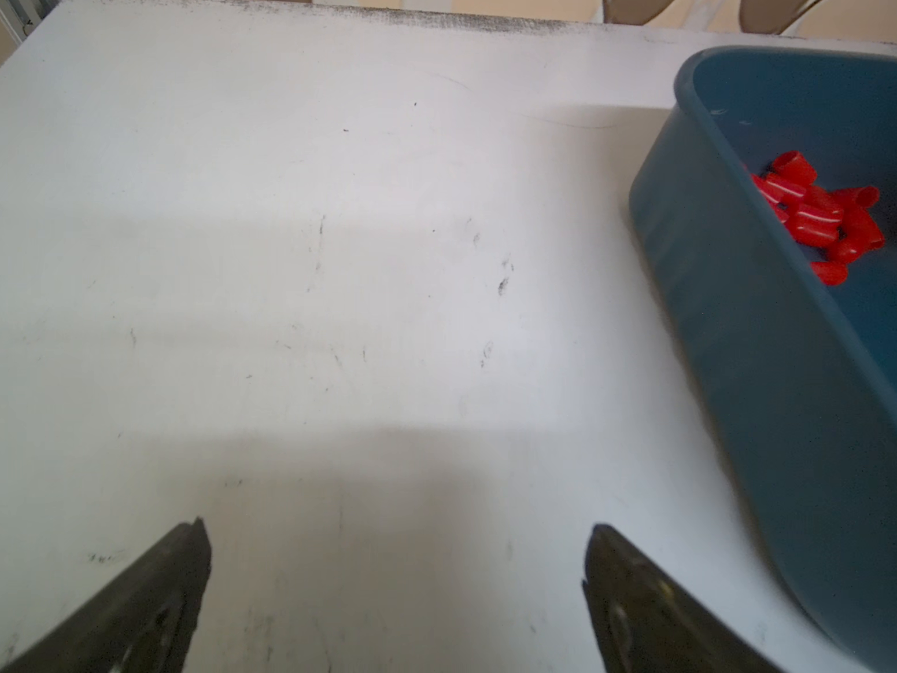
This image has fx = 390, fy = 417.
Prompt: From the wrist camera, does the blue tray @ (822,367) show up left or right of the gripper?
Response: Right, no doubt.

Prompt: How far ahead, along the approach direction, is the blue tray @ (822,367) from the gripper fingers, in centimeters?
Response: Around 3.3 cm to go.

